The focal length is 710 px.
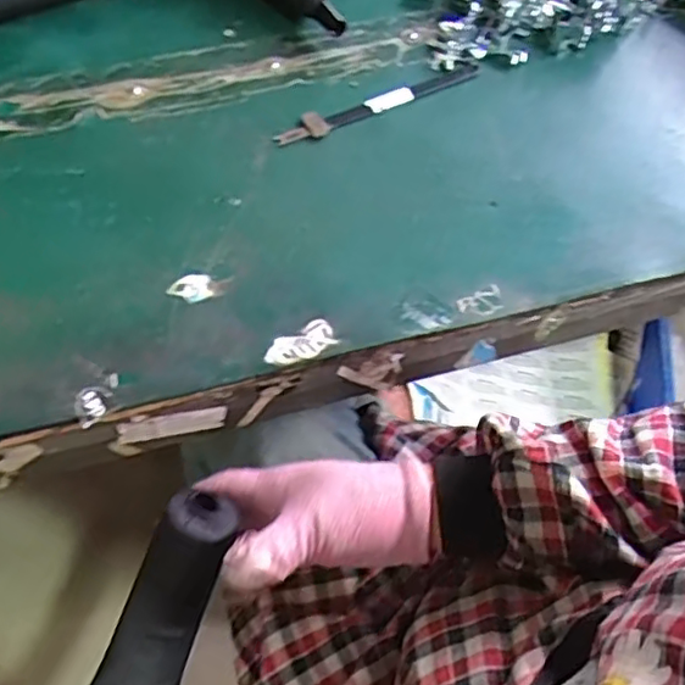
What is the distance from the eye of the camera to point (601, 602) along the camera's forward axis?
0.361 metres

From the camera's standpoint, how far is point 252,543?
0.384 m

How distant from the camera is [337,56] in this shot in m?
0.559

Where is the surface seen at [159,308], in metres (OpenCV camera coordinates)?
(-0.113, -0.021, 0.434)

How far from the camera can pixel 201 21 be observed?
1.898ft

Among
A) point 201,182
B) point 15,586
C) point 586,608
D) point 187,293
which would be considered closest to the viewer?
point 586,608

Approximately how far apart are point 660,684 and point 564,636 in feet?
0.435

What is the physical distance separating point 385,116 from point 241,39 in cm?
14.6

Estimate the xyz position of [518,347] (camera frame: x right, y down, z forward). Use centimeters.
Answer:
(12.4, 0.4, 49.9)

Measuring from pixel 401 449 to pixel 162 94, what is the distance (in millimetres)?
325

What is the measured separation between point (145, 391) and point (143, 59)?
11.68 inches

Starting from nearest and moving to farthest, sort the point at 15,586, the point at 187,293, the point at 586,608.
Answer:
the point at 586,608
the point at 187,293
the point at 15,586

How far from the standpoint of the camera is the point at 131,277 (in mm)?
446

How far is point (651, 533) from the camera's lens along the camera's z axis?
369 mm

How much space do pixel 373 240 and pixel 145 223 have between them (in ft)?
0.504

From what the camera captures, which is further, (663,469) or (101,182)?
(101,182)

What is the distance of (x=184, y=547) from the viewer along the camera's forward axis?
406 millimetres

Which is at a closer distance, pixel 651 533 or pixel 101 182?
pixel 651 533

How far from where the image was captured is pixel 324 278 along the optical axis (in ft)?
1.484

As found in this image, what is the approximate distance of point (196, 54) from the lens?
22.12 inches

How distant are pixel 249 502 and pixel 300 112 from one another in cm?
28.5

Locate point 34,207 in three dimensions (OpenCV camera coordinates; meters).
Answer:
(-0.207, -0.091, 0.472)

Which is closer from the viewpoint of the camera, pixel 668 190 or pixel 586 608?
pixel 586 608
